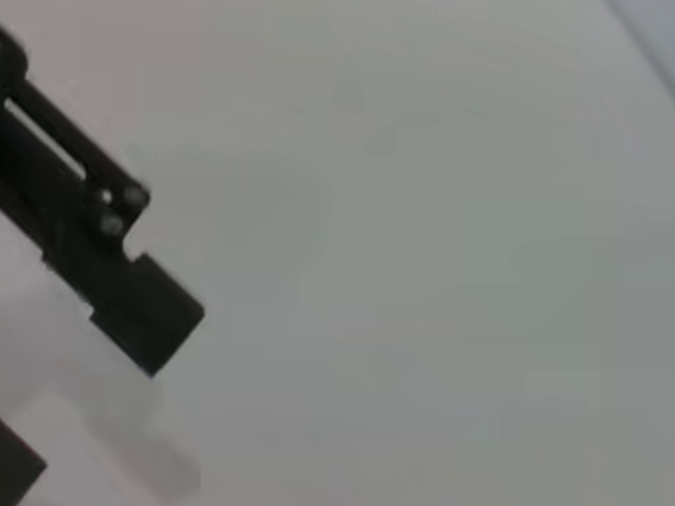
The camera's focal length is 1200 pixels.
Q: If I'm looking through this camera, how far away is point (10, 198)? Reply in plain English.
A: Roughly 0.230 m.
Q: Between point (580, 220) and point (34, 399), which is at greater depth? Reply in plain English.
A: Point (580, 220), it's more distant.
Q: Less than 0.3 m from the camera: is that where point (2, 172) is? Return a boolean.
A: True
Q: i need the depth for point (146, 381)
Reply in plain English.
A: 0.350 m or so.
